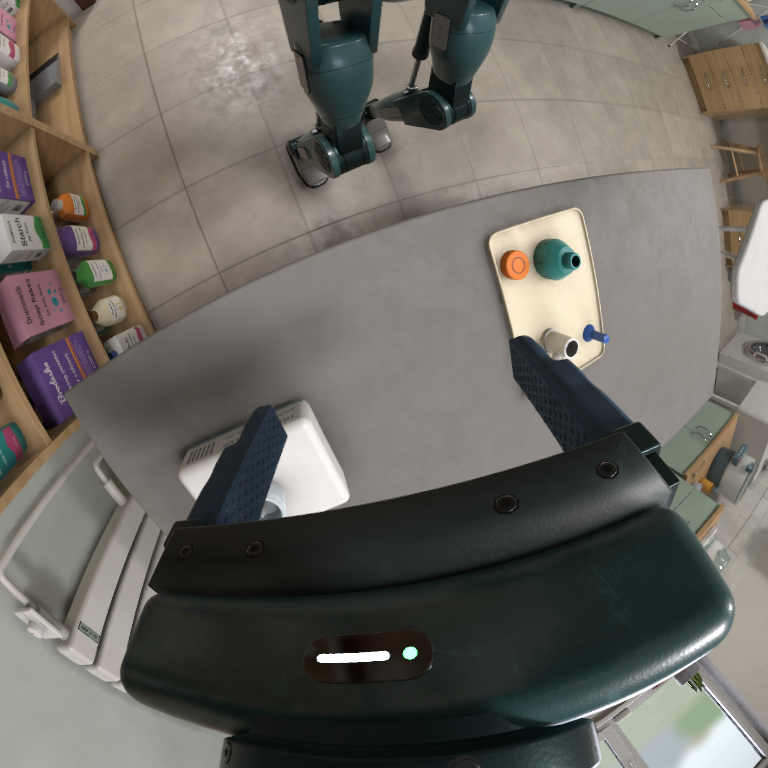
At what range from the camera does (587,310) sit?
40.7 cm

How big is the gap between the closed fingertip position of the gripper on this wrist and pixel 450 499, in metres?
0.094

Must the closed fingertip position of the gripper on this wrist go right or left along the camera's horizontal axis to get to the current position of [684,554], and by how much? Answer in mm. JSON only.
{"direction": "right", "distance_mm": 41}

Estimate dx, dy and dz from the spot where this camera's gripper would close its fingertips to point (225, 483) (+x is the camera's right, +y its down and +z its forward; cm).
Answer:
(-5.9, 3.2, -4.5)

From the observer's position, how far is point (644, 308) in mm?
446

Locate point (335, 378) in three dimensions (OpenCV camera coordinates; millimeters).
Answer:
(-50, -6, 353)

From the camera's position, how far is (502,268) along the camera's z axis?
349 millimetres

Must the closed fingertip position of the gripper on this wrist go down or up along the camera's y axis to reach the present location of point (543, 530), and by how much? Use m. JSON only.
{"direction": "down", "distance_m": 0.021}

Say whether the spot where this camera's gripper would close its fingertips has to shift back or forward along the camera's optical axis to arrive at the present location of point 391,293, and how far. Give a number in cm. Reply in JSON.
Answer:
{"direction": "forward", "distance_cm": 18.5}

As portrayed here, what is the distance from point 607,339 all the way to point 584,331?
3.7 cm

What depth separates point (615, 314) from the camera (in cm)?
43.0

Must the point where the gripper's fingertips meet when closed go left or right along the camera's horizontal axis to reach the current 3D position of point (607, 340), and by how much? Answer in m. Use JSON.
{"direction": "right", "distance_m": 0.295}

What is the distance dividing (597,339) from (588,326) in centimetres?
2.4

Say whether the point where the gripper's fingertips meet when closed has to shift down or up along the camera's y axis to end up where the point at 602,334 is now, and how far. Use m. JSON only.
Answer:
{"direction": "up", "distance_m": 0.069}

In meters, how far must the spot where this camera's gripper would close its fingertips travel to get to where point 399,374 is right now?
0.219

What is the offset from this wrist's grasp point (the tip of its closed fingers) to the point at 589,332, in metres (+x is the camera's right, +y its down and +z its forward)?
(0.280, -0.074, 0.258)

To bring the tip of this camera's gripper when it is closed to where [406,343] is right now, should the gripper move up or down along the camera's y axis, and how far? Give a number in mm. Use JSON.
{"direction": "up", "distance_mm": 46}

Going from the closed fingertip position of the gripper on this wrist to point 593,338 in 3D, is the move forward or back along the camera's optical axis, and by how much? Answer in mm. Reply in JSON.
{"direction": "forward", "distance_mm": 254}

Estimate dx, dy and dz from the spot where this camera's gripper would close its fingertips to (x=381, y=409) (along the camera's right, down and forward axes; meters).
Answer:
(-0.006, 0.025, 0.227)
